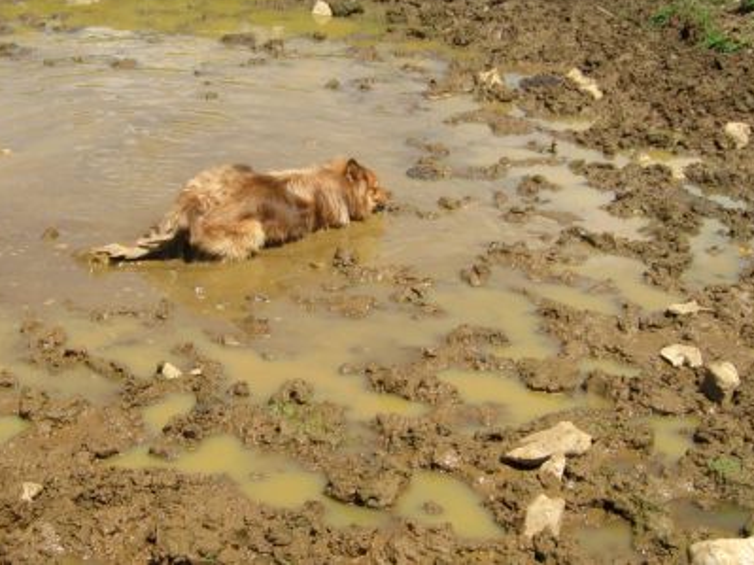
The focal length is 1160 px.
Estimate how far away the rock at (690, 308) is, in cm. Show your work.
Endpoints: (666, 311), (709, 306)
Actual size: about 31.4 cm
Size in pixels = sqrt((709 - 666)^2 + (311 - 306)^2) = 43 px
Depth = focal length * actual size / size in pixels = 1160 * 31.4 / 43 = 847.1 cm
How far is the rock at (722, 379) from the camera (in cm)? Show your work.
Endpoints: (722, 361), (722, 401)
Actual size: about 26.0 cm
Size in pixels = 401 - 361 = 40 px
Depth = focal length * actual size / size in pixels = 1160 * 26.0 / 40 = 754.0 cm
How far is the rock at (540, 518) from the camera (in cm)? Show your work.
Endpoints: (541, 493), (541, 536)
Actual size: about 22.9 cm
Size in pixels = 536 - 493 = 43 px
Depth = focal length * actual size / size in pixels = 1160 * 22.9 / 43 = 617.8 cm
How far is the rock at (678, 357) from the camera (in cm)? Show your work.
Endpoints: (659, 355), (703, 357)
Actual size: about 29.6 cm
Size in pixels = sqrt((703 - 659)^2 + (357 - 355)^2) = 44 px
Depth = focal length * actual size / size in pixels = 1160 * 29.6 / 44 = 780.4 cm
